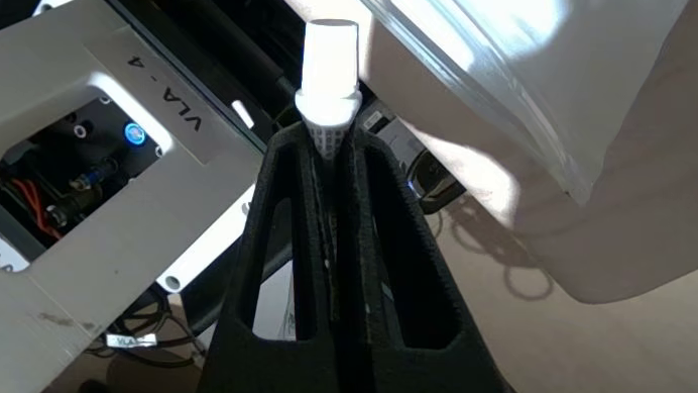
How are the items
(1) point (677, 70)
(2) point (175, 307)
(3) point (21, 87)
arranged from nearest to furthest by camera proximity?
(1) point (677, 70)
(3) point (21, 87)
(2) point (175, 307)

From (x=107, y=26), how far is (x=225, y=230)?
0.494ft

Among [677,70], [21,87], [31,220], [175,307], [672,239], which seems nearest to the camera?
[677,70]

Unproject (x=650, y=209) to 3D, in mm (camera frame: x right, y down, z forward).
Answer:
(106, 4, 245)

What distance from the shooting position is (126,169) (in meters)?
0.460

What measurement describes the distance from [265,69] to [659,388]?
1048 mm

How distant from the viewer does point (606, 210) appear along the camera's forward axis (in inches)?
9.84

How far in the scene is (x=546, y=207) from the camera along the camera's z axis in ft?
0.843

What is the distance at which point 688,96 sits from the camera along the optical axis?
221mm

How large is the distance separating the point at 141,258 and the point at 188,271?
16.4cm

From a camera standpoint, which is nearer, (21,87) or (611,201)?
(611,201)

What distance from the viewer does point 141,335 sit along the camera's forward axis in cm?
51.1

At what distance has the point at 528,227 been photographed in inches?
10.43

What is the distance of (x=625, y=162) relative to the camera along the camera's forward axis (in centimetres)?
23.9

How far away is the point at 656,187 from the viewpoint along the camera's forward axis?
24.0cm

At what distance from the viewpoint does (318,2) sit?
0.795ft

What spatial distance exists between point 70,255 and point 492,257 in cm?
102.6

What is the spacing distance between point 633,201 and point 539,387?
119.5cm

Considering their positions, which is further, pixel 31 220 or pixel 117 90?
pixel 31 220

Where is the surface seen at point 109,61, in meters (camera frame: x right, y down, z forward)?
(-0.142, -0.080, 0.368)

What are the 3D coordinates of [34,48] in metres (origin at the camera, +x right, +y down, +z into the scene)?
(-0.170, -0.080, 0.331)
